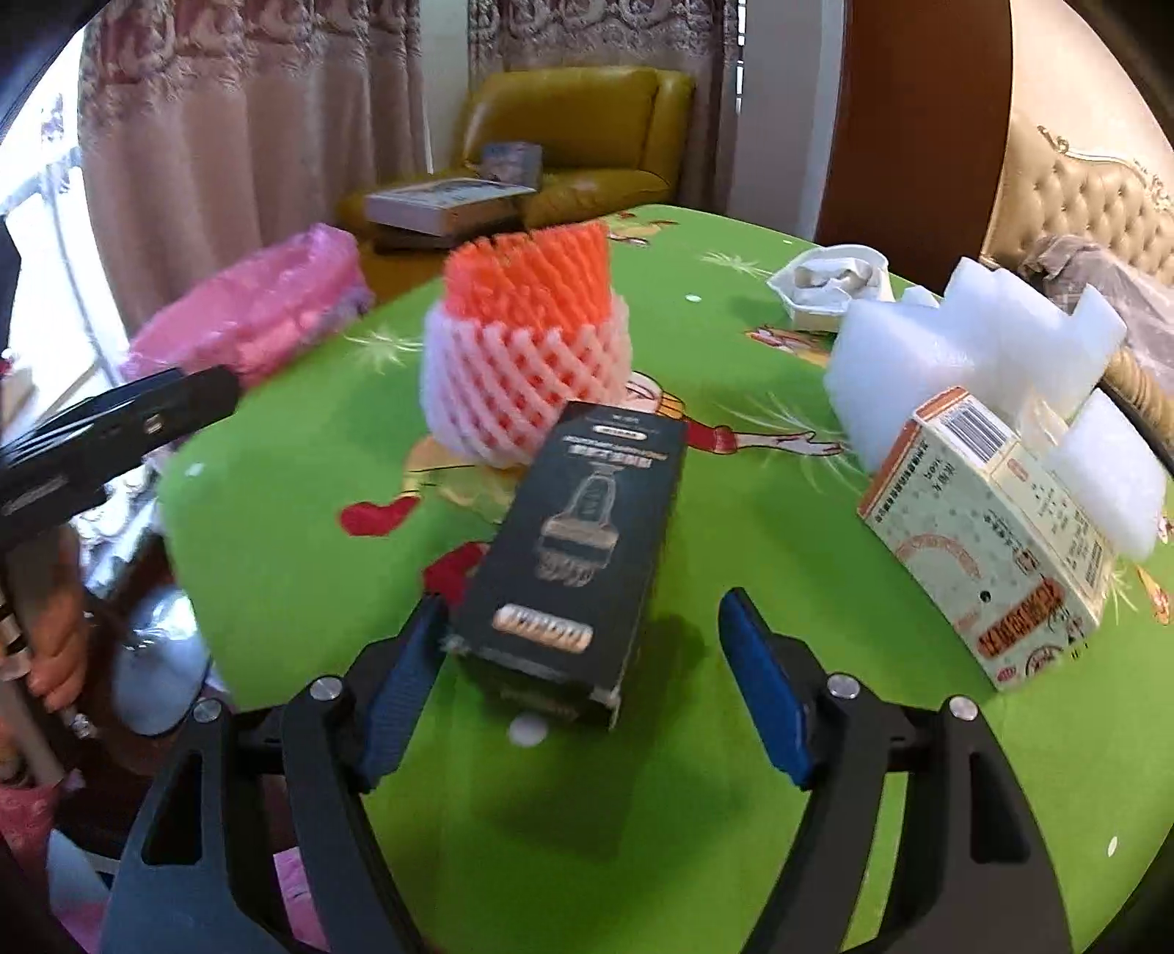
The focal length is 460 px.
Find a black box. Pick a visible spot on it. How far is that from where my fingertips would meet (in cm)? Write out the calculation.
Where the fingertips would meet: pixel (589, 608), depth ≈ 12.9 cm
Black box: pixel (580, 558), depth ≈ 10.2 cm
Ahead = object depth - fingertip depth = 10.2 - 12.9 = -2.7 cm
Right of the fingertips ≈ -0.2 cm
Down from the fingertips ≈ -1.9 cm
Straight-line distance = √(ahead² + right² + down²) = √((-2.7)² + (-0.2)² + (-1.9)²) = 3.3 cm
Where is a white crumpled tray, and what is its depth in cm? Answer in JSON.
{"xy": [836, 282], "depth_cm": 21.9}
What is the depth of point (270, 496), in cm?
16.9
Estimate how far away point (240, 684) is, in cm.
11.1
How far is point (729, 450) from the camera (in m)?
0.181
